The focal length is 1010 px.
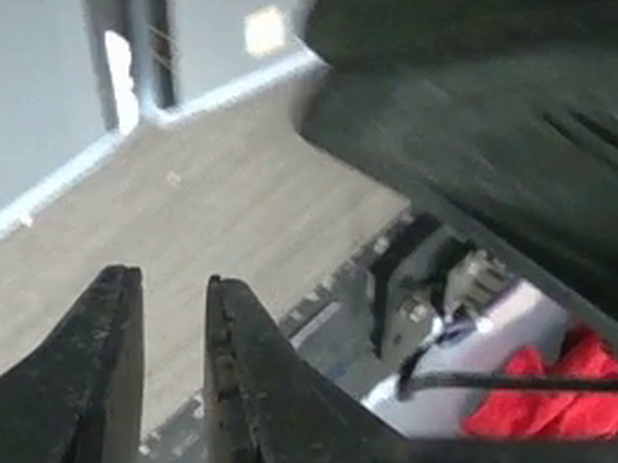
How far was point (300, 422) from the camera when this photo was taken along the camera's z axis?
0.288 ft

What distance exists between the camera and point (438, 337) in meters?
0.506

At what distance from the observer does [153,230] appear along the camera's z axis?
27.5 centimetres

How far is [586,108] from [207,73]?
9.1 cm

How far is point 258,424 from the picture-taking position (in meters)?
0.087

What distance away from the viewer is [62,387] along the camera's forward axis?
3.69 inches

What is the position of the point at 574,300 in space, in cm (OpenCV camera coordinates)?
(4.1, 1.0, 16.6)

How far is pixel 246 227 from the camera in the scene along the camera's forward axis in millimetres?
315

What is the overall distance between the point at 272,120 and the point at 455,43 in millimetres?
147

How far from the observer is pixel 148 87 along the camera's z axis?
0.213 m

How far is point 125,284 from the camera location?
132 millimetres

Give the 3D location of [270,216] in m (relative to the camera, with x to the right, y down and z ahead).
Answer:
(-0.013, -0.005, 0.322)

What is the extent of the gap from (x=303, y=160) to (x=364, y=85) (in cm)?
16.8

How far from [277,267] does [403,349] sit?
0.140m

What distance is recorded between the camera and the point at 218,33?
211 millimetres

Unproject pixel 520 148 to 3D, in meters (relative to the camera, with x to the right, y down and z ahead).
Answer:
(0.031, -0.013, 0.158)
